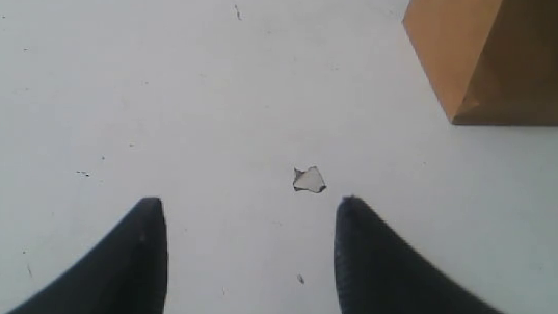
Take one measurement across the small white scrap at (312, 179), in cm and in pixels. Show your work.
Real size ~ 2.0 cm
Opposite edges: (293, 179), (323, 179)
Size in the image = 323 - 293 = 30 px
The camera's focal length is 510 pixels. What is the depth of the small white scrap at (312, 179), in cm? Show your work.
Depth = focal length * real size / size in the image = 510 * 2.0 / 30 = 34.0 cm
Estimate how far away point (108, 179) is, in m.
0.33
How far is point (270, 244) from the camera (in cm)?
29.8
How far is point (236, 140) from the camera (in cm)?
36.7
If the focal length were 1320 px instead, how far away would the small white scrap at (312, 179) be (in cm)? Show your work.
Depth = focal length * real size / size in the image = 1320 * 2.0 / 30 = 88.0 cm
